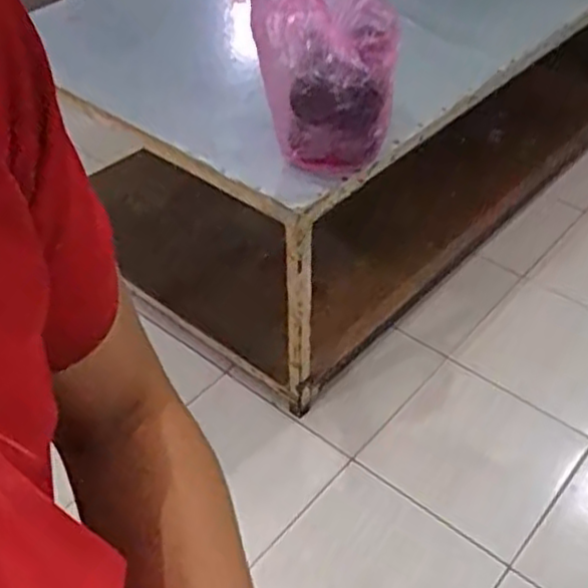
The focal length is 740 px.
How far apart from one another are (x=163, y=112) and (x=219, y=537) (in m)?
1.68

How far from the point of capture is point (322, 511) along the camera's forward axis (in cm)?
164.3

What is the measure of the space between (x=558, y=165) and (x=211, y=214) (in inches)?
44.54

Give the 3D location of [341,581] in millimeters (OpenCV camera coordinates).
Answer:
(100, 605, 1545)

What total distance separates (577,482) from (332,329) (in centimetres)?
73.5

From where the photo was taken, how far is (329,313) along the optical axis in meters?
2.05

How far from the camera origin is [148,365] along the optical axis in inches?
16.62

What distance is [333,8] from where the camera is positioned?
1503 mm

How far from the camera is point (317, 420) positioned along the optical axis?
177.9 centimetres

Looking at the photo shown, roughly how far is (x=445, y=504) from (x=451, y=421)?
0.794ft

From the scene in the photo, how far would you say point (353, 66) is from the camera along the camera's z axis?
4.383ft

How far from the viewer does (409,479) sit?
1667 millimetres

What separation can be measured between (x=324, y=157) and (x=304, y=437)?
68.7cm

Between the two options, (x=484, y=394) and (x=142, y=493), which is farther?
(x=484, y=394)

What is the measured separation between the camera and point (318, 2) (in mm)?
1441

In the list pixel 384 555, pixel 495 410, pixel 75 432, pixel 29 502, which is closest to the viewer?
pixel 29 502

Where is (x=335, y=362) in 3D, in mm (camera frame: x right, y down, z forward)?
(115, 190, 2037)

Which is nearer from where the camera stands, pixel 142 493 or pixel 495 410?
pixel 142 493

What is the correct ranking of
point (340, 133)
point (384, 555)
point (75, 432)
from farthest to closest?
point (384, 555)
point (340, 133)
point (75, 432)

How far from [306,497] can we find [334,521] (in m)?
0.10

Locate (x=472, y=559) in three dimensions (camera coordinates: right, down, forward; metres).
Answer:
(0.374, 0.557, 1.540)

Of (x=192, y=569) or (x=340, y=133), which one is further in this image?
(x=340, y=133)

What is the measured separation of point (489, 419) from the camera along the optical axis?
182.2cm
